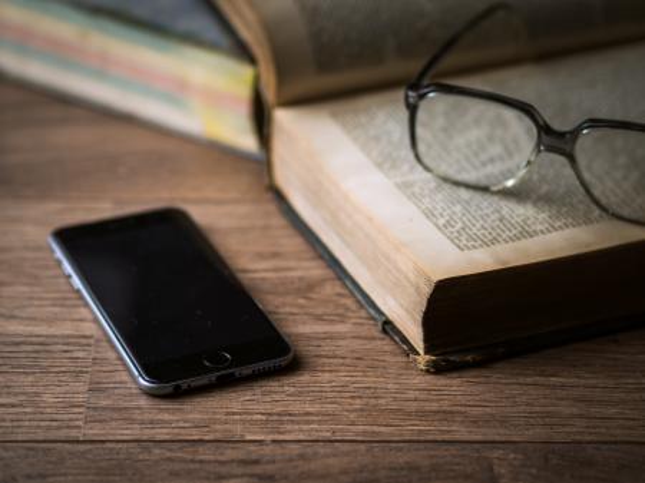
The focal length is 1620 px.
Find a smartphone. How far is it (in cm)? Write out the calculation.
Position in the image: (169, 300)
Opposite edges: (60, 228), (264, 371)
Size in the image = √((264 - 60)² + (371 - 228)²) = 249 px
Physical size ≈ 11.3 cm
Depth = focal length · physical size / size in the image = 1620 · 11.3 / 249 = 73.5 cm
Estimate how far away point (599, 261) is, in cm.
71.8
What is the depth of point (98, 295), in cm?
73.8
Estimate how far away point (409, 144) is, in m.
0.80
